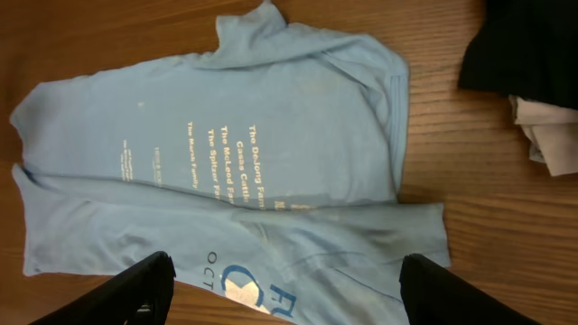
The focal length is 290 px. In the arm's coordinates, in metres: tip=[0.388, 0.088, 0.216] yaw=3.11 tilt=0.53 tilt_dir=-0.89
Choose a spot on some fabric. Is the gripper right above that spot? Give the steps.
Fabric: pixel (520, 63)
Where the gripper would land: (364, 188)
Offset right in the picture ≈ 0.110 m
Offset up in the picture ≈ 0.100 m
Picture right, in the arm's axes = (cos(yaw), sin(yaw)) = (cos(3.11), sin(3.11)) = (-1.000, 0.032)
Picture up, in the arm's axes = (-sin(yaw), cos(yaw)) = (-0.032, -1.000)
Move = offset right * picture right + offset up * picture up = 0.110 * (-1.000, 0.032) + 0.100 * (-0.032, -1.000) = (-0.113, -0.096) m
New position = tip + move = (0.388, 0.088) + (-0.113, -0.096) = (0.275, -0.008) m
Length of the move = sqrt((-0.113)^2 + (-0.096)^2) = 0.148 m
Lined up (within 0.02 m)? 0.148 >= 0.02, so no
